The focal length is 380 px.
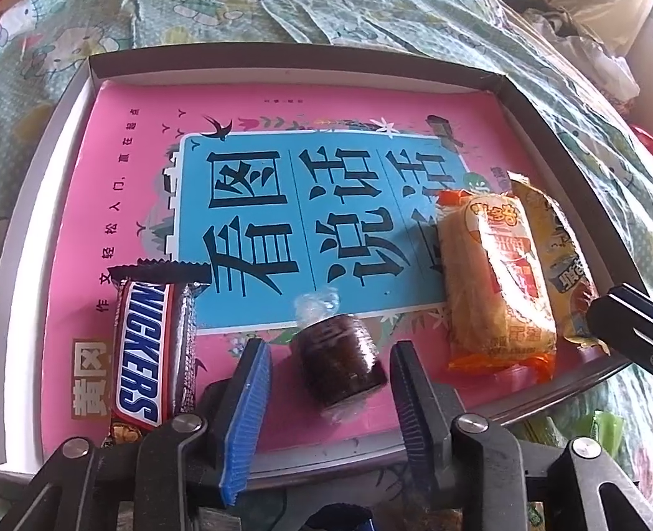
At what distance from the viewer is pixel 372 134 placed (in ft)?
0.722

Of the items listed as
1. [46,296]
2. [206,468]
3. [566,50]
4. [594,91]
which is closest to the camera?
[206,468]

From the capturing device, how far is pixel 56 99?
186mm

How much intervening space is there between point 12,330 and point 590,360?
0.825ft

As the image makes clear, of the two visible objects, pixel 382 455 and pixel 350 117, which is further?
pixel 350 117

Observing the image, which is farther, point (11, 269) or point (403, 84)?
point (403, 84)

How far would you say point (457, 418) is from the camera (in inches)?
3.15

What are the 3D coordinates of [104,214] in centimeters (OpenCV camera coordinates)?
(-10.4, -2.3, 15.8)

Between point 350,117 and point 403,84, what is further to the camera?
point 403,84

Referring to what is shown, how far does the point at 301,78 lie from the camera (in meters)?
0.231

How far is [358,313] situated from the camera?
0.158 m

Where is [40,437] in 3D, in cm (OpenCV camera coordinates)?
(-10.8, 6.6, 10.4)

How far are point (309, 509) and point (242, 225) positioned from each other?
121mm

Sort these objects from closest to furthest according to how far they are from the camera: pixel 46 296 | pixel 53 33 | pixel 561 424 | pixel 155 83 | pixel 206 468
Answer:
pixel 206 468, pixel 46 296, pixel 561 424, pixel 155 83, pixel 53 33

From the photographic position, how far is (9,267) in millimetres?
110

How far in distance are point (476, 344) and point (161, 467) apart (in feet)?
0.393

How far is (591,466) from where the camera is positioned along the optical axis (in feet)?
0.186

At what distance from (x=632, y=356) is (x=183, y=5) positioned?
42.1 centimetres

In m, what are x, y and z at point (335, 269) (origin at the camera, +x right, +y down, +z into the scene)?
(0.004, 0.002, 0.167)

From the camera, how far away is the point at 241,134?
0.660 feet

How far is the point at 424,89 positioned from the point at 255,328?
21.1cm

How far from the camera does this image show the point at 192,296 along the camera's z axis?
0.137 metres

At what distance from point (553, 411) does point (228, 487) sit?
0.162 metres
